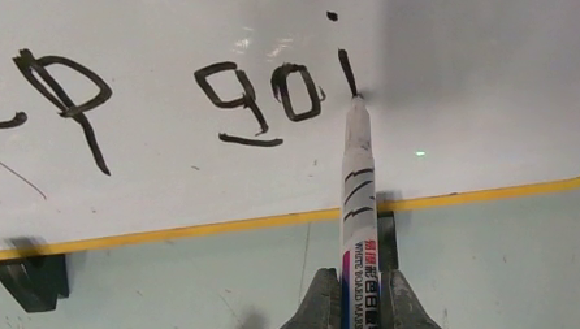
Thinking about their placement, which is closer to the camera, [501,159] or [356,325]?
[356,325]

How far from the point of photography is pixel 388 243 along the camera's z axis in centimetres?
23.2

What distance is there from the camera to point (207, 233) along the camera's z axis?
239 mm

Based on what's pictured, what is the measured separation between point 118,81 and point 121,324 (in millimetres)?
129

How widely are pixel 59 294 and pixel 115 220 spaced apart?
0.058 m

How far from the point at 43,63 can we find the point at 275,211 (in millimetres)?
95

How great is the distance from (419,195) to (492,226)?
0.048 m

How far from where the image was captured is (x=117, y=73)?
18.5 centimetres

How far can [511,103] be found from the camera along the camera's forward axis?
187 mm

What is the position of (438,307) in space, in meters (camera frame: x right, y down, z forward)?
(0.067, 0.064, 0.242)

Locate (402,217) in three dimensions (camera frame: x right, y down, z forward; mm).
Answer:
(51, 24, 249)

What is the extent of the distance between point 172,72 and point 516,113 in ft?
0.380

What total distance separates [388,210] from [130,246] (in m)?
0.122

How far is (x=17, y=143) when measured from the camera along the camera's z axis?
0.207 meters

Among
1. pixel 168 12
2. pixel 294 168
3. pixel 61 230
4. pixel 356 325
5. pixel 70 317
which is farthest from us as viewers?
pixel 70 317

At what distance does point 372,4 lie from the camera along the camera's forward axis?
0.165 metres

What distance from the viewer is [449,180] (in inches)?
8.36

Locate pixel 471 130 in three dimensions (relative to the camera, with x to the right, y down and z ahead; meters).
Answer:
(0.065, -0.012, 0.196)

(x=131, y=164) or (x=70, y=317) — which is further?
(x=70, y=317)

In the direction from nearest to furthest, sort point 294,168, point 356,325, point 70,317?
1. point 356,325
2. point 294,168
3. point 70,317

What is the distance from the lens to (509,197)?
0.718 ft

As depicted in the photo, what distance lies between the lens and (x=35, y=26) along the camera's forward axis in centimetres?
17.5
